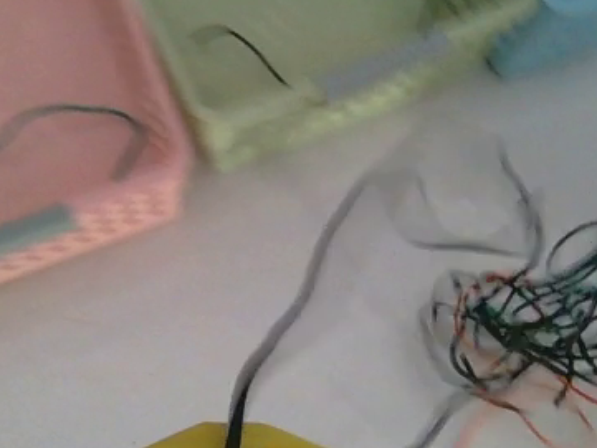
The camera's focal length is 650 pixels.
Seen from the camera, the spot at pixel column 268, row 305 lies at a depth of 37.9 centimetres.
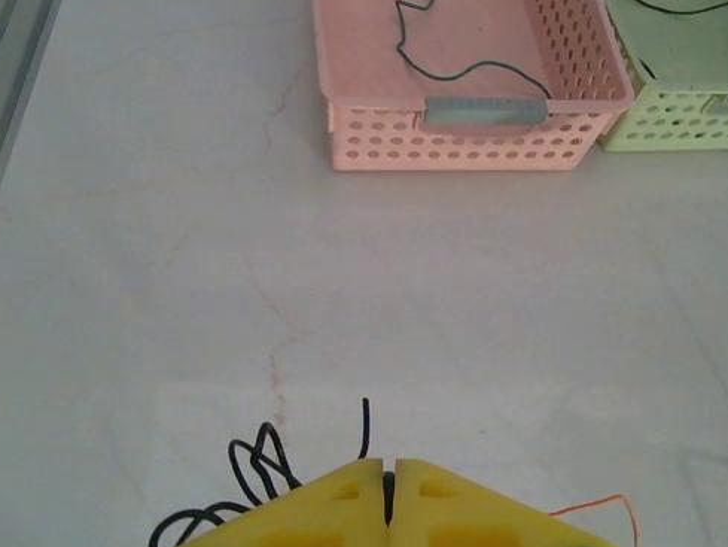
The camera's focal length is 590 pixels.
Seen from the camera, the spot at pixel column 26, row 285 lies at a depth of 37.6 centimetres.
